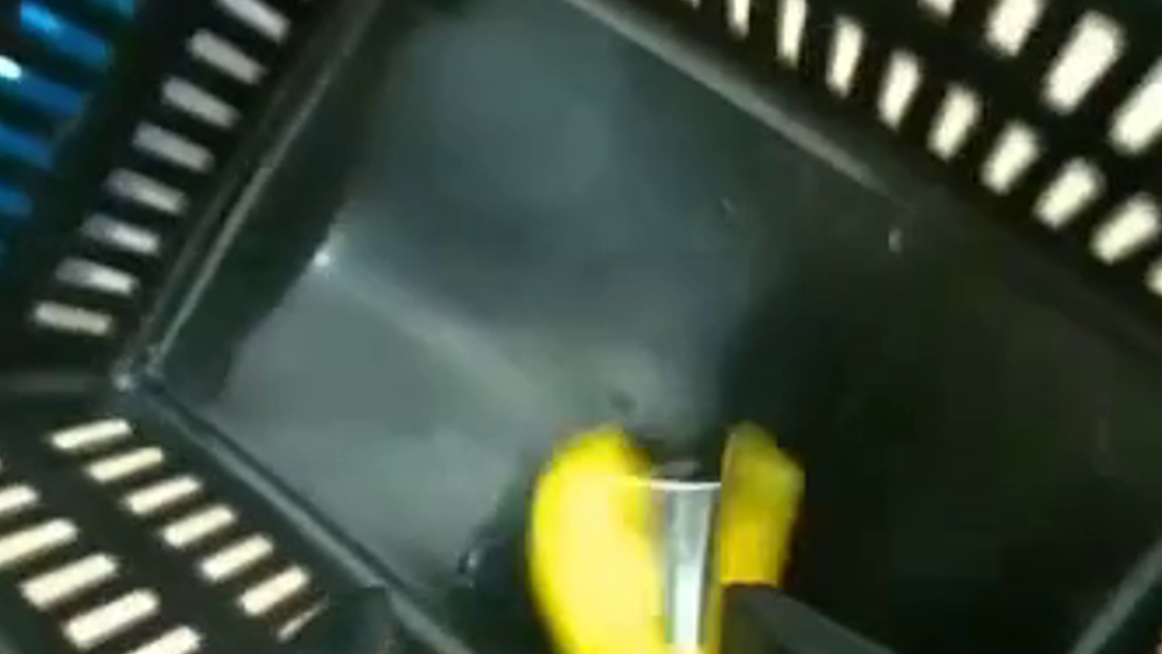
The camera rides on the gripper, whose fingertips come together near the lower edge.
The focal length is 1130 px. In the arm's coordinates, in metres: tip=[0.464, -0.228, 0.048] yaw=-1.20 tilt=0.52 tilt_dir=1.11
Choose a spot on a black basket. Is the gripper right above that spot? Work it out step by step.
Black basket: pixel (435, 134)
Going straight down, the gripper lands at: (616, 599)
Gap right in the image ≈ -0.029 m
Gap up in the image ≈ 0.061 m
Image right, in the arm's axes = (cos(yaw), sin(yaw)) = (cos(-1.20), sin(-1.20)) = (0.362, -0.932)
Image up, in the arm's axes = (-sin(yaw), cos(yaw)) = (0.932, 0.362)
Move = gap right × image right + gap up × image up = -0.029 × (0.362, -0.932) + 0.061 × (0.932, 0.362) = (0.046, 0.049) m
Goal = tip + move = (0.464, -0.228) + (0.046, 0.049) = (0.510, -0.179) m
Length of the move = √(0.046² + 0.049²) = 0.067 m
Lined up (within 0.02 m)? 0.067 ≥ 0.02, so no
